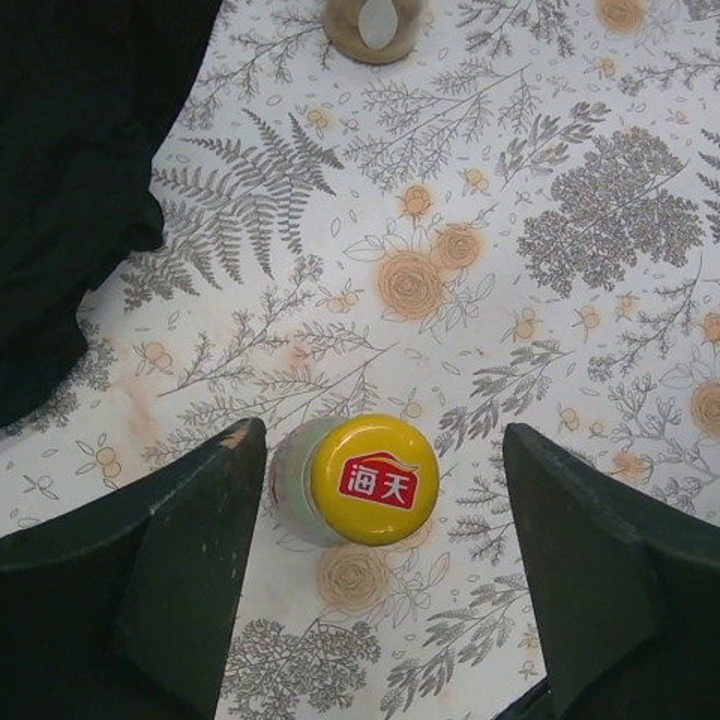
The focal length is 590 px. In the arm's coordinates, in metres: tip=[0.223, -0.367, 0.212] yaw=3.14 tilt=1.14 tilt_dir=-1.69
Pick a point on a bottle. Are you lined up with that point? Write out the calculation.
Bottle: at (348, 479)
Going straight down, the gripper lands at: (383, 436)
Error right in the image ≈ -0.009 m
Error up in the image ≈ -0.011 m
Image right, in the arm's axes = (cos(yaw), sin(yaw)) = (cos(3.14), sin(3.14)) = (-1.000, 0.002)
Image up, in the arm's axes = (-sin(yaw), cos(yaw)) = (-0.002, -1.000)
Move = error right * image right + error up * image up = -0.009 * (-1.000, 0.002) + (-0.011) * (-0.002, -1.000) = (0.009, 0.011) m
New position = tip + move = (0.223, -0.367) + (0.009, 0.011) = (0.232, -0.356) m
Distance to move = sqrt(0.009^2 + 0.011^2) = 0.014 m
Lined up (within 0.02 m)? 0.014 < 0.02, so yes
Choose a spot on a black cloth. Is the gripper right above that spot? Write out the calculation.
Black cloth: at (51, 98)
Going straight down, the gripper lands at: (383, 436)
Error right in the image ≈ -0.136 m
Error up in the image ≈ 0.175 m
Image right, in the arm's axes = (cos(yaw), sin(yaw)) = (cos(3.14), sin(3.14)) = (-1.000, 0.002)
Image up, in the arm's axes = (-sin(yaw), cos(yaw)) = (-0.002, -1.000)
Move = error right * image right + error up * image up = -0.136 * (-1.000, 0.002) + 0.175 * (-0.002, -1.000) = (0.136, -0.175) m
New position = tip + move = (0.223, -0.367) + (0.136, -0.175) = (0.359, -0.542) m
Distance to move = sqrt(0.136^2 + (-0.175)^2) = 0.222 m
Lined up (within 0.02 m)? 0.222 >= 0.02, so no
